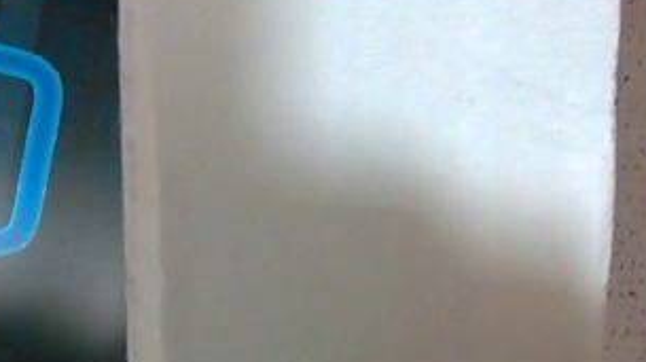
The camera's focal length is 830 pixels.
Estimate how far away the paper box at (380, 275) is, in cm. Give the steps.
True size ≈ 3.9 cm
Opposite edges: (128, 275), (606, 275)
Apparent size = 606 - 128 = 478 px
Distance from the camera = focal length * true size / apparent size = 830 * 3.9 / 478 = 6.8 cm
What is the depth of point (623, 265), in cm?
28.1
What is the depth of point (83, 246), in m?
0.560
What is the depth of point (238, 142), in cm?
6.4
